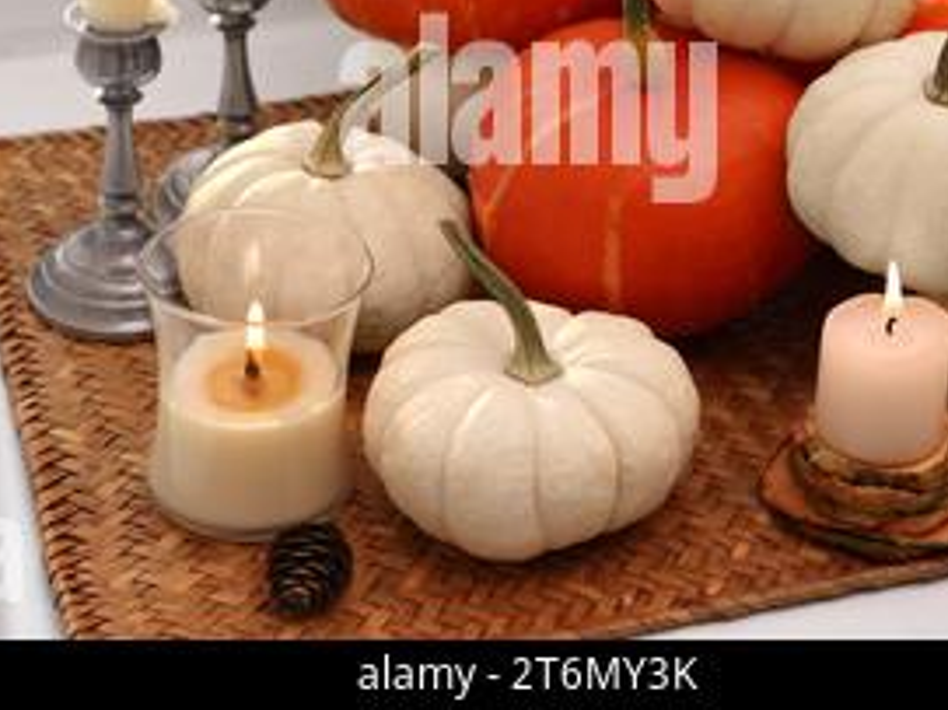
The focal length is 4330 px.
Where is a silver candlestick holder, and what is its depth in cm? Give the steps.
Location: (120, 225)
Edges: (92, 337), (120, 33)
Size in the image = sqrt((120 - 92)^2 + (337 - 33)^2) = 305 px
Actual size: about 12.4 cm
Distance = focal length * actual size / size in the image = 4330 * 12.4 / 305 = 176.0 cm
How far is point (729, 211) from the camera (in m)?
1.69
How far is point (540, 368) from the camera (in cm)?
161.9
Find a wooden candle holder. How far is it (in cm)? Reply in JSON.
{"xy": [893, 494], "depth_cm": 163.0}
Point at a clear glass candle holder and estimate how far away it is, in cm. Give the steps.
Location: (253, 368)
Edges: (243, 540), (260, 211)
Size in the image = sqrt((260 - 243)^2 + (540 - 211)^2) = 329 px
Actual size: about 12.5 cm
Distance = focal length * actual size / size in the image = 4330 * 12.5 / 329 = 164.5 cm
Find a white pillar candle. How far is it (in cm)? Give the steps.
Location: (250, 431)
Edges: (211, 533), (288, 334)
Size in the image = sqrt((288 - 211)^2 + (533 - 334)^2) = 213 px
Actual size: about 8.1 cm
Distance = focal length * actual size / size in the image = 4330 * 8.1 / 213 = 164.7 cm
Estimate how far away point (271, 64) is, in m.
1.98
